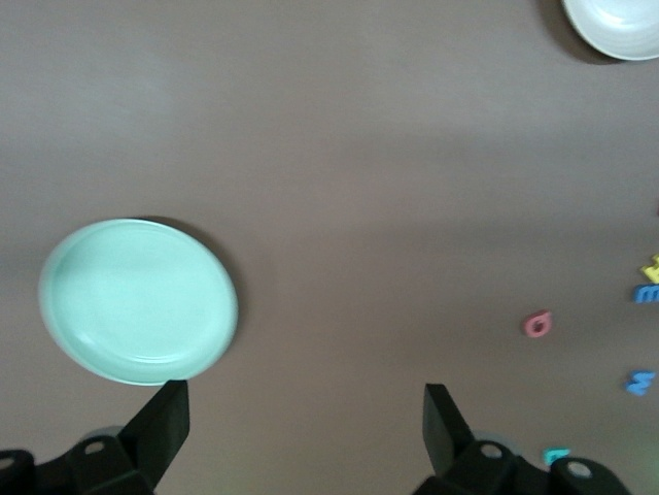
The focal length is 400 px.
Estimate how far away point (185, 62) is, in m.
0.39
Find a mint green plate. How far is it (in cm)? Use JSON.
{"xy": [138, 301], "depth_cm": 45.5}
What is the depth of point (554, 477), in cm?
9.7
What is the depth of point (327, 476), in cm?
56.9
